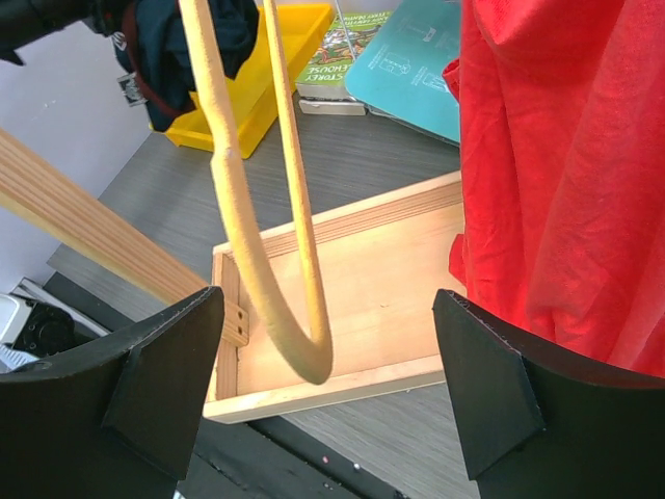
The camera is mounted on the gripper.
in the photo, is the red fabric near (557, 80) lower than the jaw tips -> no
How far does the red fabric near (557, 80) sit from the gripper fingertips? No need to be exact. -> approx. 18 cm
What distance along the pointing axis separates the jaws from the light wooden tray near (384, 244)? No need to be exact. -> approx. 27 cm
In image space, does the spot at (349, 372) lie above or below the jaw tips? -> below
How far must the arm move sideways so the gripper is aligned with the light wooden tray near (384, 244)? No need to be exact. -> 7 cm right
